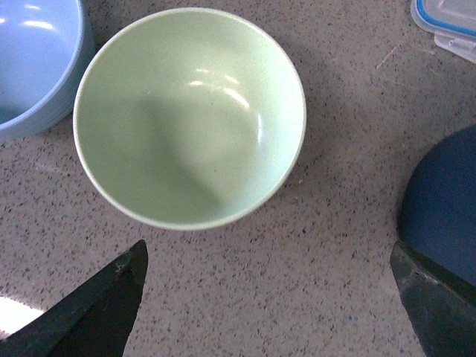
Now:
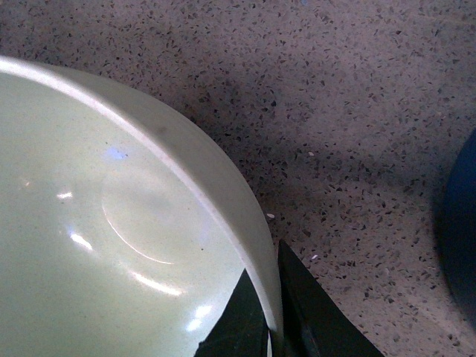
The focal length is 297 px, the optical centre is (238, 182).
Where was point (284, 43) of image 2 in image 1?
[312, 89]
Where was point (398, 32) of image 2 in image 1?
[382, 92]
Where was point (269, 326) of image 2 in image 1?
on the gripper
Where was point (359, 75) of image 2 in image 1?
[358, 115]
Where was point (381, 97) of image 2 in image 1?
[370, 131]
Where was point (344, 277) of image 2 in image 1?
[340, 242]
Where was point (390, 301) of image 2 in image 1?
[368, 261]
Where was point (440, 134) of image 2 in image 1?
[404, 157]
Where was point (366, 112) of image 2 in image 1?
[360, 139]
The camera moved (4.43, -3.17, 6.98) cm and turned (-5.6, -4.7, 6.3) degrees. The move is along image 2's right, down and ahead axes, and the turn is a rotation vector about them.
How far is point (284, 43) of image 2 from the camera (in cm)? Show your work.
Match in image 1: (312, 89)
Lens distortion: small
Without the rotation = (312, 89) rotated by (5.6, 4.7, -6.3) degrees = (329, 44)
Parallax in x = 329 - 284 = 45 px
Pixels from centre = 329 - 238 = 91 px
Depth = (focal length × move right - pixels from centre × move ahead) / parallax = (297 × 4.43 - 91 × 6.98) / 45 = (1315.71 - 635.18) / 45 = 680.53 / 45 = 15.1 cm
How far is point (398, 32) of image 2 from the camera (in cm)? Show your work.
Match in image 1: (382, 92)
Lens distortion: small
Without the rotation = (382, 92) rotated by (5.6, 4.7, -6.3) degrees = (406, 36)
Parallax in x = 406 - 398 = 8 px, too small to triangulate
Estimated depth ≈ 14.4 cm
